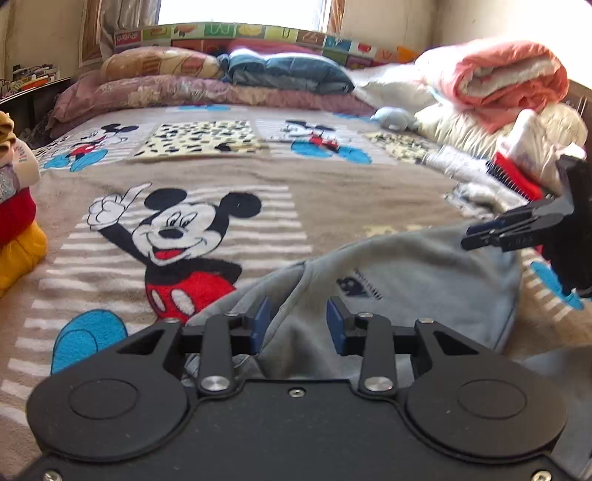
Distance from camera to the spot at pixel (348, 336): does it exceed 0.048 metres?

yes

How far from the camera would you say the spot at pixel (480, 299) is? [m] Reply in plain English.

From the viewpoint of this photo, the spot at pixel (480, 299) is 0.253 metres away.

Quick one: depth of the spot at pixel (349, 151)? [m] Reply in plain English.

Seen from the camera, the spot at pixel (349, 151) lies at a depth of 0.621 metres.

